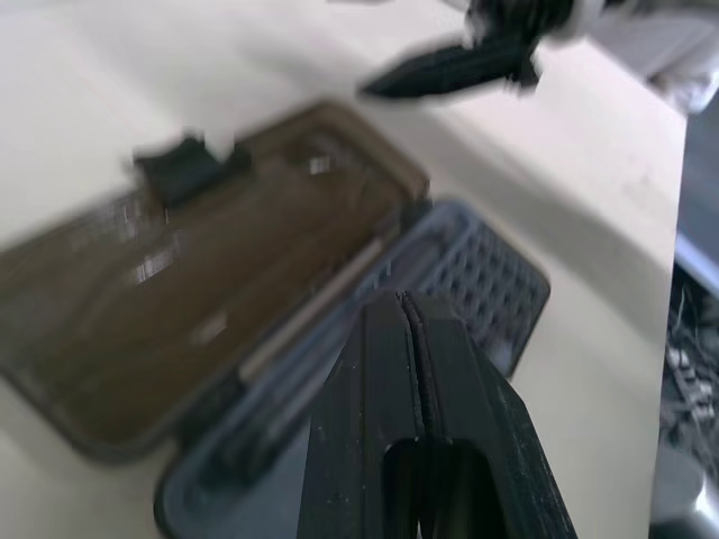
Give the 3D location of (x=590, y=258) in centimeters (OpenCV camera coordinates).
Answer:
(15.6, -0.9, 29.7)

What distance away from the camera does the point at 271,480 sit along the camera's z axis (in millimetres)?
139

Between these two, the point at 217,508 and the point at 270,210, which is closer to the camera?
the point at 217,508

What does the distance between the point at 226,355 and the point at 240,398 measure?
0.018m

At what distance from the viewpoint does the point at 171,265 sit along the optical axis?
0.569 ft

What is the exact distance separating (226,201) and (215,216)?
1.0cm

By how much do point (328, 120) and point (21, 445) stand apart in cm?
20.7

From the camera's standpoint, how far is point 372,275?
195 mm

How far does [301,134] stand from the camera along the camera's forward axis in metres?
0.243

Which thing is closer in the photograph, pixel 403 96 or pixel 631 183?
pixel 403 96

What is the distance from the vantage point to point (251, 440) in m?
0.143

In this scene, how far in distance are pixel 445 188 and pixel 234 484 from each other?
0.660 feet

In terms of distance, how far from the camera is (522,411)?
0.211 ft

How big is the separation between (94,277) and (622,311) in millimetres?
290

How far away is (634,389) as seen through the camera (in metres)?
0.243

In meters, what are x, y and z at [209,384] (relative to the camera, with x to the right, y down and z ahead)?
(-0.052, 0.039, 0.154)

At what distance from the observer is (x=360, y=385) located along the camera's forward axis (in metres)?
0.065

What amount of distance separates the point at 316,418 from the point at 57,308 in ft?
0.418

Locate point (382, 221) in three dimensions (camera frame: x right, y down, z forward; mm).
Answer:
(12, -26, 231)

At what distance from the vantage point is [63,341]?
14.2cm

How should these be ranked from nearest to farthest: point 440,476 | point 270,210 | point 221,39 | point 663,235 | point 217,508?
1. point 440,476
2. point 217,508
3. point 270,210
4. point 221,39
5. point 663,235

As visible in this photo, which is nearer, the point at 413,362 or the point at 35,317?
the point at 413,362

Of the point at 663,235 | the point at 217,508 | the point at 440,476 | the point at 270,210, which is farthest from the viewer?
the point at 663,235
